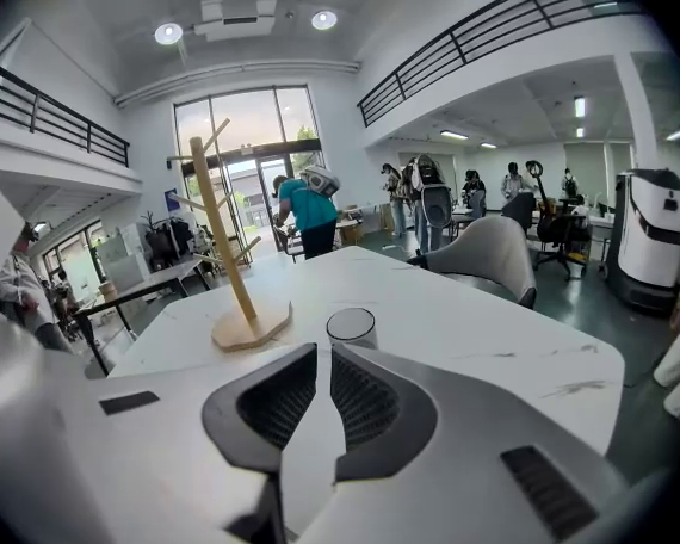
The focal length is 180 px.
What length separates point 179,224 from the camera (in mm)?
2776

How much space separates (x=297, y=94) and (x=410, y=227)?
4446mm

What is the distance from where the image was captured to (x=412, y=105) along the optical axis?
2.652 m

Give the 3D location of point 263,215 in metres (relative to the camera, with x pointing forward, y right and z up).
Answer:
(3.912, -1.823, 1.343)

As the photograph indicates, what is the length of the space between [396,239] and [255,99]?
185.28 inches

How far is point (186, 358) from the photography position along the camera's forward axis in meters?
0.233

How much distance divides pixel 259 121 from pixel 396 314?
4.973 m

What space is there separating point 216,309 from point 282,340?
25.1 centimetres

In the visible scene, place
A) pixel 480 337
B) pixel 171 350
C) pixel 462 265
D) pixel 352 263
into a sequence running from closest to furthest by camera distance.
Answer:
pixel 480 337
pixel 171 350
pixel 352 263
pixel 462 265

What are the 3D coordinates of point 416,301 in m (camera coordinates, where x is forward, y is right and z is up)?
(0.302, 0.133, -0.051)

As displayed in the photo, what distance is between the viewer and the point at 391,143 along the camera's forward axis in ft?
14.084

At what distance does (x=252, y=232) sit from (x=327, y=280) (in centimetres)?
411.4

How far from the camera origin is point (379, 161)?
4294mm

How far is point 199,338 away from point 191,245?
396.6 centimetres

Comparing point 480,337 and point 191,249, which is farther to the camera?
point 191,249

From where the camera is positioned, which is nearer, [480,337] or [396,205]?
[480,337]

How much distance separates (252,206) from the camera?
3.747 metres

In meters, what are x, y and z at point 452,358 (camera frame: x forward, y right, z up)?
(0.184, 0.131, -0.101)

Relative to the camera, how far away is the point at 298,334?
275mm

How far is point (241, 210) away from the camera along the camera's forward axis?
3.654 m

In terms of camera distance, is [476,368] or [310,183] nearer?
[476,368]

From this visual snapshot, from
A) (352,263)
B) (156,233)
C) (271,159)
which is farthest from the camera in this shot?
(271,159)

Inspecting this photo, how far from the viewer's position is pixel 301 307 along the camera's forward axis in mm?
349
